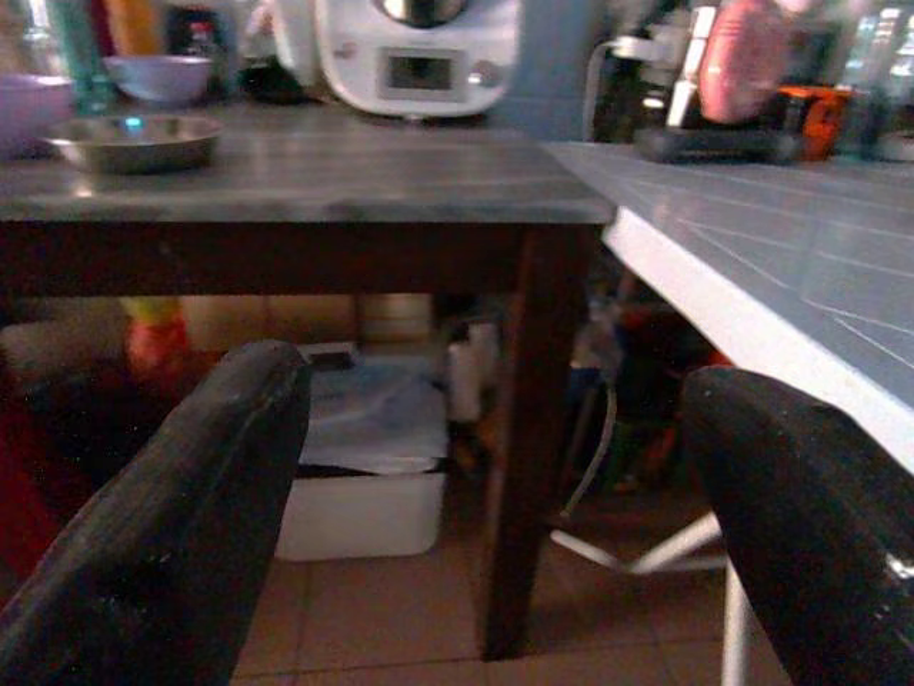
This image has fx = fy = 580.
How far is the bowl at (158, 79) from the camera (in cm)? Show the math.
Actual size ≈ 6.8 cm
Edge pixels: (158, 56), (158, 105)
Apparent size = 105 - 56 = 49 px
Distance = focal length · actual size / apparent size = 580 · 6.8 / 49 = 80.5 cm
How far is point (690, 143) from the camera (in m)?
0.657
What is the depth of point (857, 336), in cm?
29.0
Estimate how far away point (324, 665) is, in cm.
84.3
